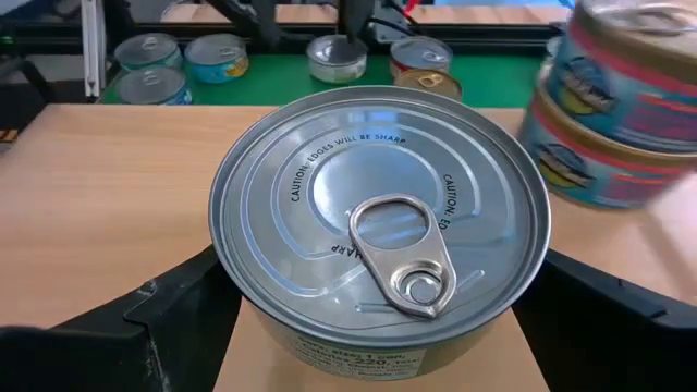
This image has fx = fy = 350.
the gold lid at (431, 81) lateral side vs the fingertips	right
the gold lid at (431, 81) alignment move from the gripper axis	right 97 mm / up 36 mm
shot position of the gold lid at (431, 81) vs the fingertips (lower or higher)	higher
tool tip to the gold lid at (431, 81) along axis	384 mm
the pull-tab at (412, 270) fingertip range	31 mm
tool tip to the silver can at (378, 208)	26 mm
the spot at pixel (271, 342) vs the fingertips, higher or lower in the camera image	lower
